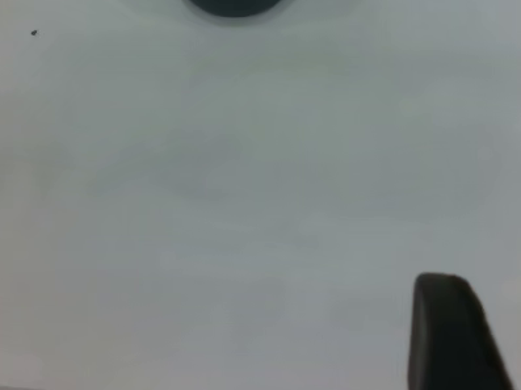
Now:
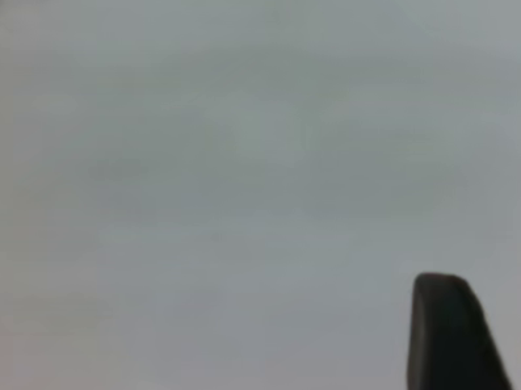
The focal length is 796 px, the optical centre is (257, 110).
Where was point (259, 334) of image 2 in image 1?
[331, 324]
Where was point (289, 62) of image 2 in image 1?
[365, 54]
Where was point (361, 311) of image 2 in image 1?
hidden
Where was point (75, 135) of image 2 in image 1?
[153, 121]
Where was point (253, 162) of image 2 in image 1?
[328, 153]
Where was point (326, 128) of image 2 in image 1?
[402, 121]
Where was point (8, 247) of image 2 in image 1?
[87, 227]
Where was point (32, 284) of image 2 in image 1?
[109, 264]
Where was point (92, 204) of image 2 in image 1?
[168, 188]
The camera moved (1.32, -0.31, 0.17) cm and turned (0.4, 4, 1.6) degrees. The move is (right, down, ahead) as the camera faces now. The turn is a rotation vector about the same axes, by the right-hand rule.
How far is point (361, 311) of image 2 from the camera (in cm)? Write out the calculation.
Match in image 1: hidden, so can't triangulate
Estimated depth ≈ 46.7 cm
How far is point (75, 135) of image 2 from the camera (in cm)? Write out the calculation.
Match in image 1: (153, 121)
Lens distortion: small
Corrected for the turn = (153, 121) rotated by (-0.4, -4, -1.6) degrees = (96, 130)
Disparity in x = 96 - 75 = 21 px
Pixels from centre = 96 - 257 = -161 px
Depth = (focal length · move right - pixels from centre · move ahead) / disparity = (796 · 1.32 - (-161) · 0.17) / 21 = (1050.72 - (-27.37)) / 21 = 1078.09 / 21 = 51.3 cm
